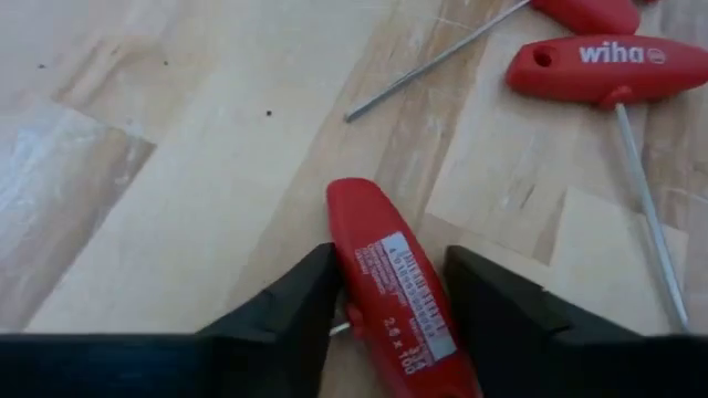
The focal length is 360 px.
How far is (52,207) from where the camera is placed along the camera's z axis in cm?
10.0

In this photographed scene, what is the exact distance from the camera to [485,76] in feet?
0.406

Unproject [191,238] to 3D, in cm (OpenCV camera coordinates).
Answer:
(-4.7, 1.0, 10.0)

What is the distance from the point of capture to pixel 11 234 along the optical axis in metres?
0.096

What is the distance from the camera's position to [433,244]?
106 mm

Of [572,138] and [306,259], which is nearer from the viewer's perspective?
[306,259]

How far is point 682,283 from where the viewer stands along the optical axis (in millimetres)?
106

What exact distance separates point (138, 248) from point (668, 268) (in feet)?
0.502

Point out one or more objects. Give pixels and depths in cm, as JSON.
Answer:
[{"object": "table", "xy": [166, 166], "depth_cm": 10.5}]

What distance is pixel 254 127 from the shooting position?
4.36 inches

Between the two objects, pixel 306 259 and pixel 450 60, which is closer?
pixel 306 259

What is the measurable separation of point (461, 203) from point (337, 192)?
0.040 metres

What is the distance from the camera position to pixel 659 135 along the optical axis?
0.121 meters

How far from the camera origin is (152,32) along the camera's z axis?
0.117 meters

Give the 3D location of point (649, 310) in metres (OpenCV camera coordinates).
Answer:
(0.085, 0.031, 0.103)

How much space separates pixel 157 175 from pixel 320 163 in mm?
48

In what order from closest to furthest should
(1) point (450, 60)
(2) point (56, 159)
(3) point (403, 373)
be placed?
(3) point (403, 373), (2) point (56, 159), (1) point (450, 60)
